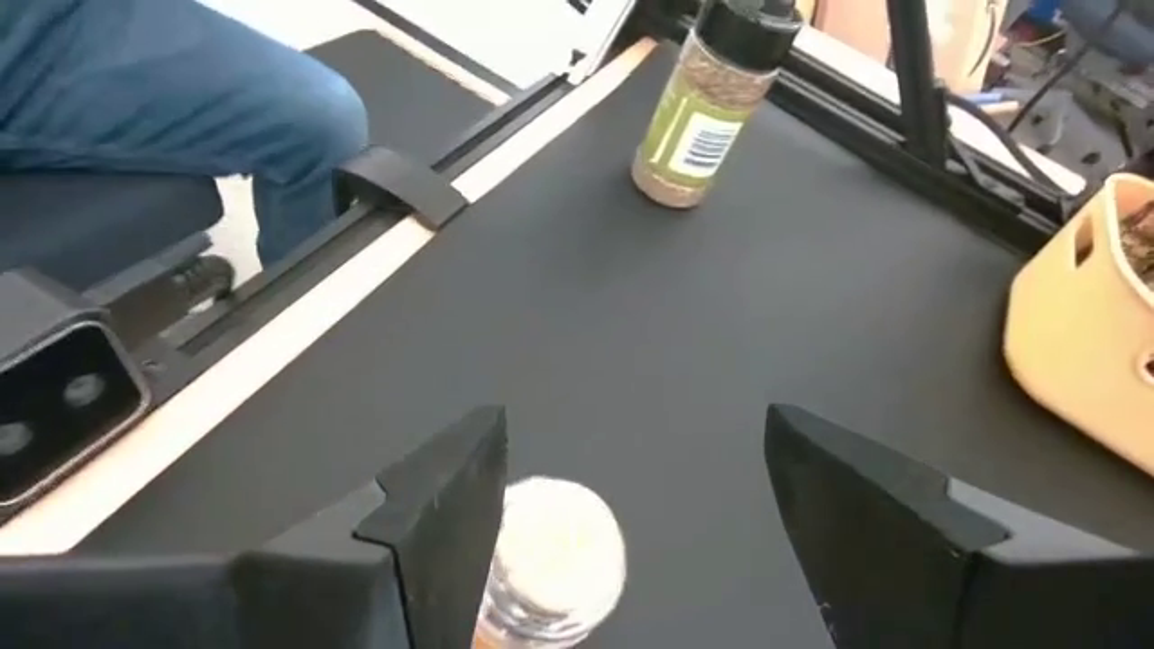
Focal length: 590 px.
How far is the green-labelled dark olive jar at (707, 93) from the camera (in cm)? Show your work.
True size ≈ 4.2 cm
Edges: (671, 75), (750, 115)
Size in the image = sqrt((750 - 671)^2 + (115 - 75)^2) = 89 px
Distance from the camera = focal length * true size / size in the image = 590 * 4.2 / 89 = 27.8 cm
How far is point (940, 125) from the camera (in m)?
0.386
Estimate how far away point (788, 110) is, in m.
0.424
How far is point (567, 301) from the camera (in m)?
0.260
